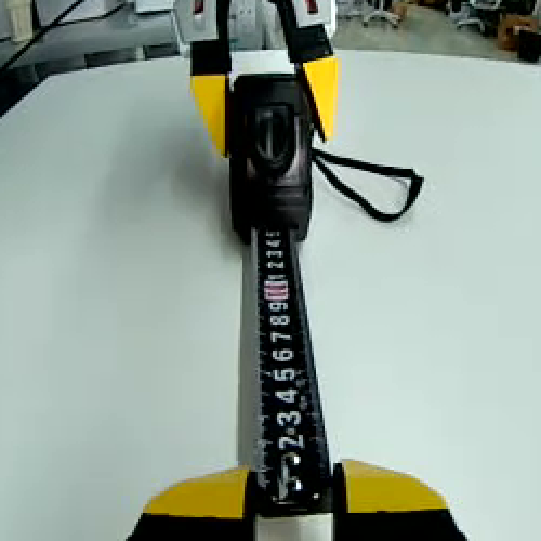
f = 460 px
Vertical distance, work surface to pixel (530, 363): 0.0 cm
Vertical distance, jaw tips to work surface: 3.8 cm
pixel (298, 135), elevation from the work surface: 6.6 cm
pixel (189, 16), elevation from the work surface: 12.2 cm
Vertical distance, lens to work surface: 16.4 cm
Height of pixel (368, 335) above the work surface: 0.0 cm
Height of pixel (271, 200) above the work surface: 3.7 cm
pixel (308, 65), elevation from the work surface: 9.4 cm
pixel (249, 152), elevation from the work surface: 6.0 cm
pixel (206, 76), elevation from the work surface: 8.9 cm
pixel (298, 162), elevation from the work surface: 5.4 cm
